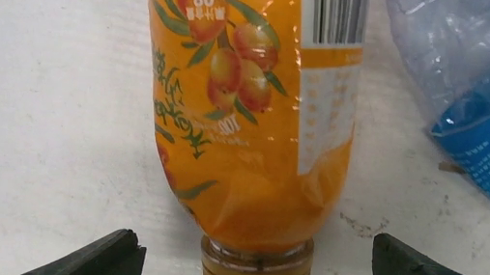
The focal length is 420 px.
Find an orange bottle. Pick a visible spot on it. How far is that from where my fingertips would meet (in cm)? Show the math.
Where the fingertips would meet: at (253, 239), depth ≈ 14.9 cm
Orange bottle: at (257, 18), depth ≈ 9.4 cm
Ahead = object depth − fingertip depth = 9.4 − 14.9 = -5.5 cm
Right of the fingertips ≈ 0.3 cm
Down from the fingertips ≈ -5.6 cm
Total distance = √(ahead² + right² + down²) = √((-5.5)² + 0.3² + (-5.6)²) = 7.9 cm
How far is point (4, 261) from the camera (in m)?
0.190
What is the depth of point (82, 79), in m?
0.164
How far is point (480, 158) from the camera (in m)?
0.141
